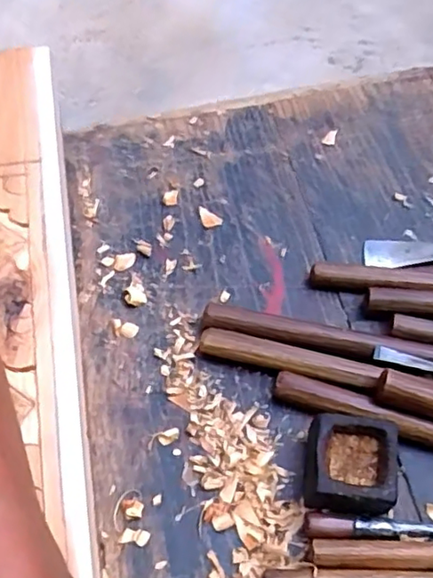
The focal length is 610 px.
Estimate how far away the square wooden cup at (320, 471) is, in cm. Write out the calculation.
Edge pixels: (350, 416), (350, 514)
Real size ≈ 5.3 cm
Size in the image = 514 − 416 = 98 px
Distance from the camera = focal length × real size / size in the image = 610 × 5.3 / 98 = 33.0 cm
